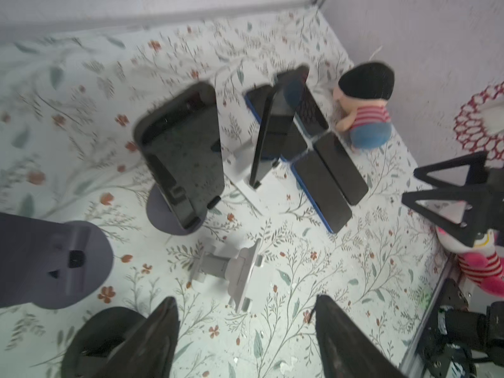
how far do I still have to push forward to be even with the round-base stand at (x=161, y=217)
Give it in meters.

About 0.179 meters.

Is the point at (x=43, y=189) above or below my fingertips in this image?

Above.

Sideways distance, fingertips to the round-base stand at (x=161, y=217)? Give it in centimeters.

Left 11.6 centimeters.

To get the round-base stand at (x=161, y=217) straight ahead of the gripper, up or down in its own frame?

Down.

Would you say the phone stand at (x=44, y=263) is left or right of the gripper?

Left.

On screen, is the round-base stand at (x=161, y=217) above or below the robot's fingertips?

Above.

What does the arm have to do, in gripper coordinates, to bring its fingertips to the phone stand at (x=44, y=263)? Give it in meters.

Left 0.168 meters, down 0.043 meters, forward 0.070 meters.

